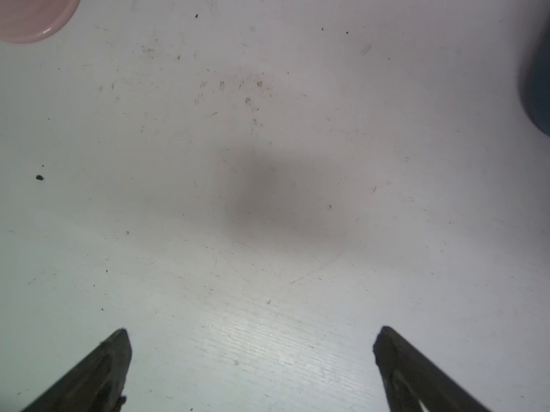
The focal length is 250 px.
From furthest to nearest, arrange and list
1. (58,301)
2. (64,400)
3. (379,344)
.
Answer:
(58,301), (379,344), (64,400)

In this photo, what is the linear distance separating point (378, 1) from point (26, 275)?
316 millimetres

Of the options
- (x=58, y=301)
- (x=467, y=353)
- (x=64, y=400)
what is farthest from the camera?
(x=467, y=353)

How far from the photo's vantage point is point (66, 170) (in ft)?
0.541

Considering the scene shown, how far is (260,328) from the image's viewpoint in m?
0.178

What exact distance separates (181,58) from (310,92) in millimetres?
97

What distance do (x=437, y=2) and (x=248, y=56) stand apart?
144mm

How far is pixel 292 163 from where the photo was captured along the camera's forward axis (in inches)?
7.08

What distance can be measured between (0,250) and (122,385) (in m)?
0.161

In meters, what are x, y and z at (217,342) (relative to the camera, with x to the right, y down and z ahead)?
(-0.042, 0.091, 0.175)

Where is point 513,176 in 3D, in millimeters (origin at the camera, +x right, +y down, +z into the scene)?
(172, -20, 194)

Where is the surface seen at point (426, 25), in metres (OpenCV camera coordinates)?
(0.110, -0.124, 0.189)

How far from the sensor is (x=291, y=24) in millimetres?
180

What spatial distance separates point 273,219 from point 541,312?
0.202 meters

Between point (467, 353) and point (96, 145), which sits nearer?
point (96, 145)

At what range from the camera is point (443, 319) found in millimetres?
190

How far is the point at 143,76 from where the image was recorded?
0.170 metres

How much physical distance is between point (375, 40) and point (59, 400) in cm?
24.1

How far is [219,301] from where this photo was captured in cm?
17.5

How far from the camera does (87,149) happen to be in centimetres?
16.6

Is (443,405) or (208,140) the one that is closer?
(443,405)

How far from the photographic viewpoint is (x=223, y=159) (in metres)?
0.175

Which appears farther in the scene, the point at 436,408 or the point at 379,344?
the point at 379,344
